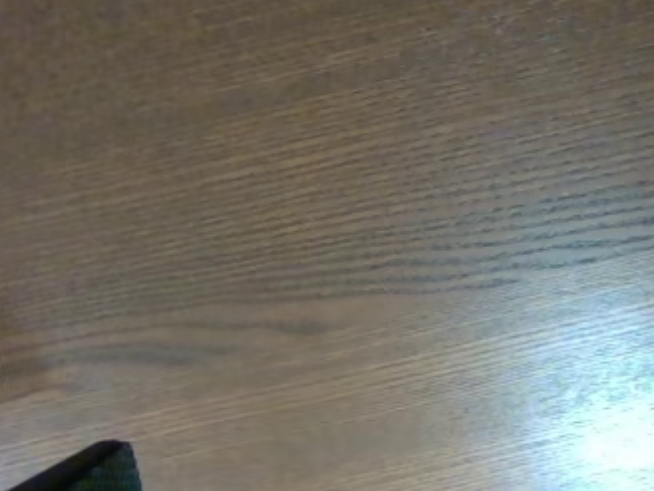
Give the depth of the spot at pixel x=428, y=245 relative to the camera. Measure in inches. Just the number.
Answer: 9.2
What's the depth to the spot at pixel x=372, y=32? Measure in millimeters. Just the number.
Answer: 212
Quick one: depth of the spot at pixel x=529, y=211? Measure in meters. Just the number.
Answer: 0.225
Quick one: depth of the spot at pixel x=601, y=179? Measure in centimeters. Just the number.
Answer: 21.9
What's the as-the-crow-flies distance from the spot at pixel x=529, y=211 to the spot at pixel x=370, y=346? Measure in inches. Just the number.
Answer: 3.1
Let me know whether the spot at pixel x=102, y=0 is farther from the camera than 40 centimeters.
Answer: No
